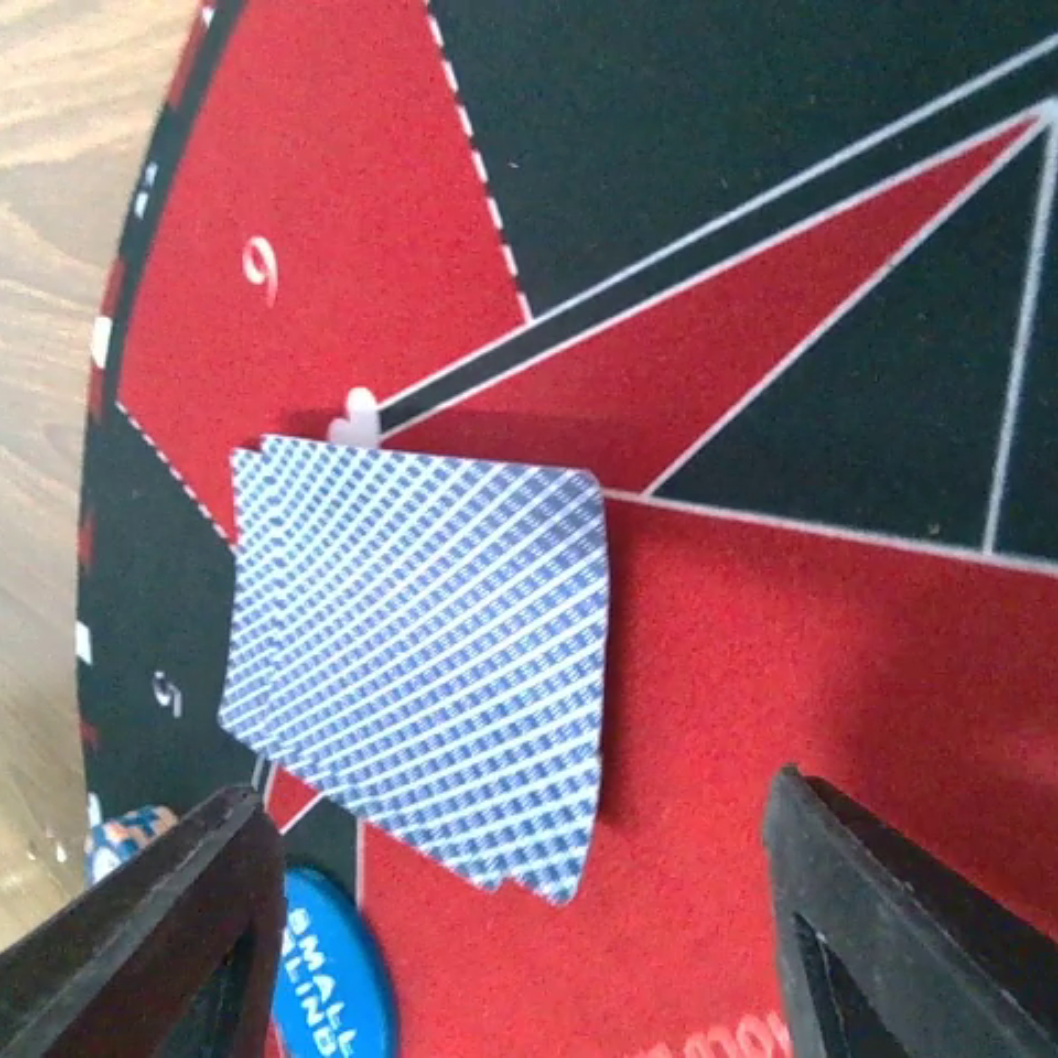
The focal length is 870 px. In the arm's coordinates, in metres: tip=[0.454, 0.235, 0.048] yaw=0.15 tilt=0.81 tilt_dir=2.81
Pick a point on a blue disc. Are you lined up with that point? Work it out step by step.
Blue disc: pixel (331, 1003)
Spot straight below the gripper: (670, 756)
Offset right in the image ≈ -0.081 m
Offset up in the image ≈ -0.073 m
Image right, in the arm's axes = (cos(yaw), sin(yaw)) = (cos(0.15), sin(0.15)) = (0.989, 0.149)
Image up, in the arm's axes = (-sin(yaw), cos(yaw)) = (-0.149, 0.989)
Move = offset right · image right + offset up · image up = -0.081 · (0.989, 0.149) + (-0.073) · (-0.149, 0.989) = (-0.069, -0.084) m
New position = tip + move = (0.454, 0.235) + (-0.069, -0.084) = (0.385, 0.151) m
Length of the move = √((-0.069)² + (-0.084)²) = 0.109 m
Lined up (within 0.02 m)? 0.109 ≥ 0.02, so no
